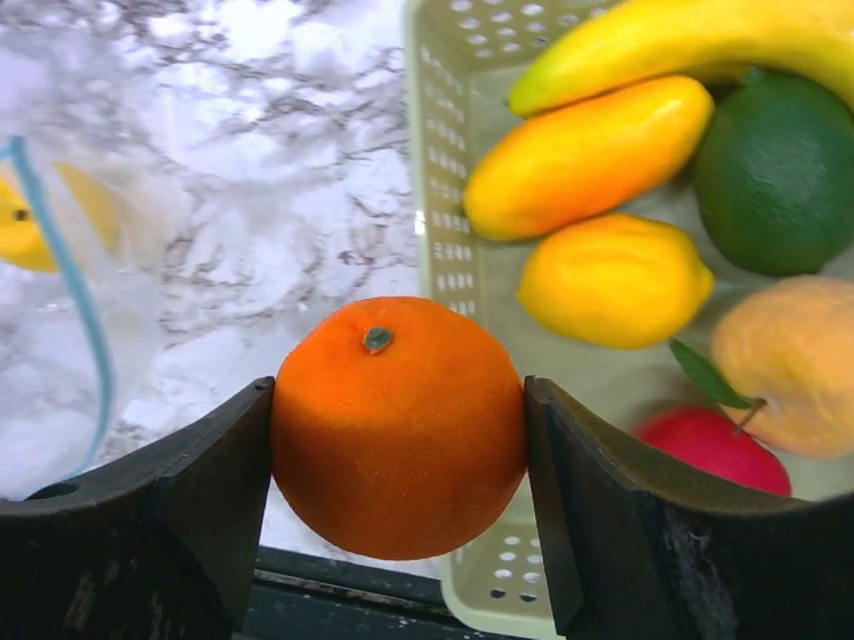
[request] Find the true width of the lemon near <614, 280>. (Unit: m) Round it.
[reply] 0.08 m
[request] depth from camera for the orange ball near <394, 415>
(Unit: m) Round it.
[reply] 0.12 m
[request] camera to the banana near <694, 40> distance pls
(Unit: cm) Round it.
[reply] 21 cm
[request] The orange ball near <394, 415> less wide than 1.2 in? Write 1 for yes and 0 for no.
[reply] 0
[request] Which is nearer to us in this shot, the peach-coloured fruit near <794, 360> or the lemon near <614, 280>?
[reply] the peach-coloured fruit
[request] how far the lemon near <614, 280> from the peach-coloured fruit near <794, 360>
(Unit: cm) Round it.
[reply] 7 cm
